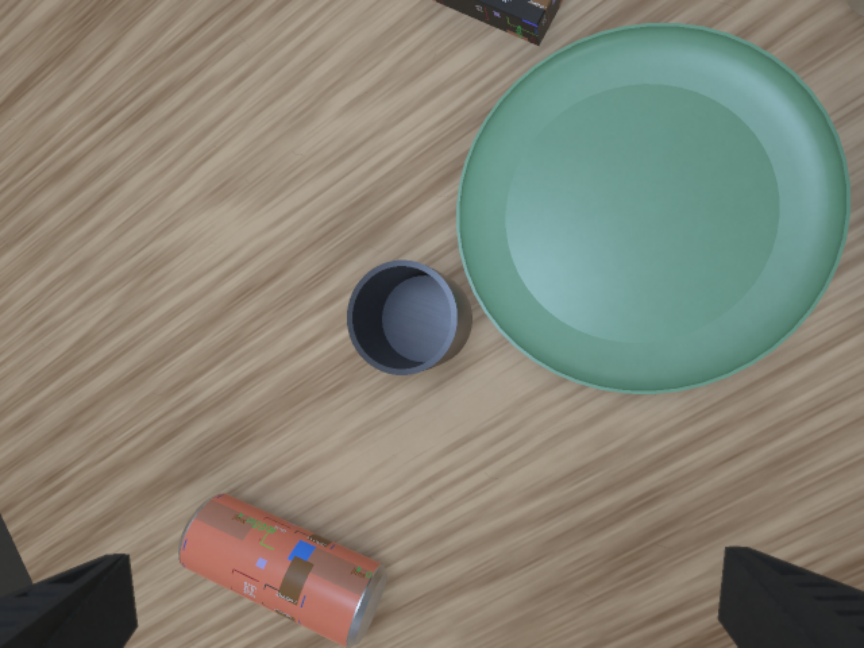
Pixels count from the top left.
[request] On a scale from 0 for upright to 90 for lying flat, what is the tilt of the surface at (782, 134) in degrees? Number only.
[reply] 75
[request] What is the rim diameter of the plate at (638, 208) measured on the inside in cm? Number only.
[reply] 21.9
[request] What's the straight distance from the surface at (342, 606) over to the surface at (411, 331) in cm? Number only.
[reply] 17.7
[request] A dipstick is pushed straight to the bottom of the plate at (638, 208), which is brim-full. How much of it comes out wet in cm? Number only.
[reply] 1.4
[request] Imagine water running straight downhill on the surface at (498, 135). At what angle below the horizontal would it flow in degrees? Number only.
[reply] 22
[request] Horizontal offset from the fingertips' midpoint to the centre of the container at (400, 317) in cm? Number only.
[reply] 8.7
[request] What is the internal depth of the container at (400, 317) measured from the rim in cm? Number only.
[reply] 5.3
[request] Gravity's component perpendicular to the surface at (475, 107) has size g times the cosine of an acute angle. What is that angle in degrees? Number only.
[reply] 0
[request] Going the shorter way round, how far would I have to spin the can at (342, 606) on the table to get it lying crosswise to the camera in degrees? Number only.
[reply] 18
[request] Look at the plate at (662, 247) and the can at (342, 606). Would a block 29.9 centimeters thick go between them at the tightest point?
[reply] No
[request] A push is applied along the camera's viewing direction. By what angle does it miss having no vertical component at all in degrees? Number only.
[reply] 76
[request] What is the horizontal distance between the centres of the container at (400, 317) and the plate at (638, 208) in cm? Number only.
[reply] 15.1
